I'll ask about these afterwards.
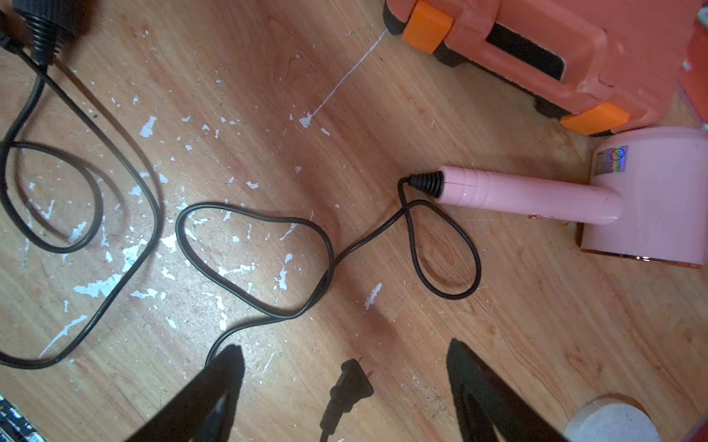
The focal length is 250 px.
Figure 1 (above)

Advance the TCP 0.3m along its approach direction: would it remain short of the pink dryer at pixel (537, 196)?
no
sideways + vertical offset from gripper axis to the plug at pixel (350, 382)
0.003m to the right / 0.151m down
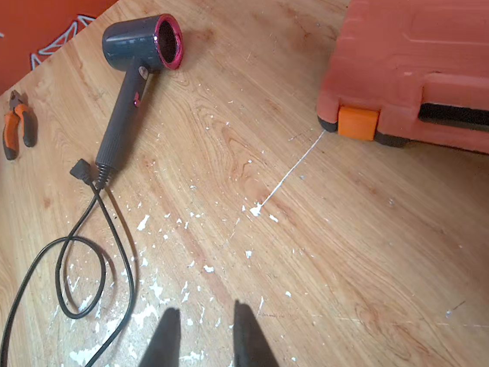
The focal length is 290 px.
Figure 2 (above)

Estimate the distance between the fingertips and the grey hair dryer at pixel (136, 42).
0.409m
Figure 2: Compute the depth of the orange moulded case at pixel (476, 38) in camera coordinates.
0.262m
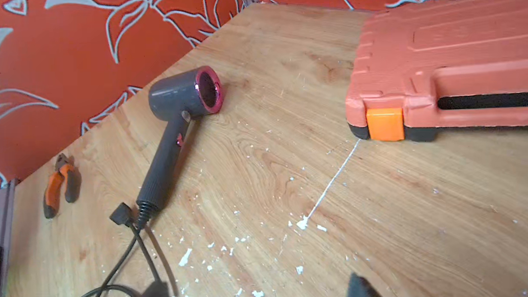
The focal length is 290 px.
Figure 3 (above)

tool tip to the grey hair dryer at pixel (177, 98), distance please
0.416m
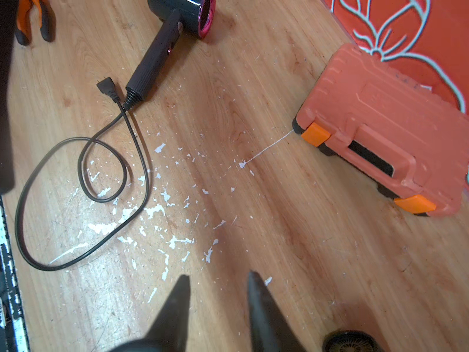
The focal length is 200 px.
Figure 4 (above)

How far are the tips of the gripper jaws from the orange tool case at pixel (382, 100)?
0.402m
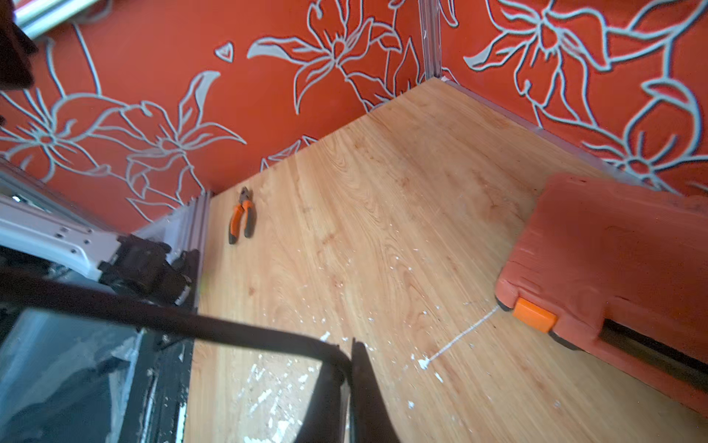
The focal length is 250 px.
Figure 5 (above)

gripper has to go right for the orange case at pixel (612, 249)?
yes
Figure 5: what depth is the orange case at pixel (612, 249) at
0.264m
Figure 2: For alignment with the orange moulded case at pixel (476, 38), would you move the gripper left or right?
right
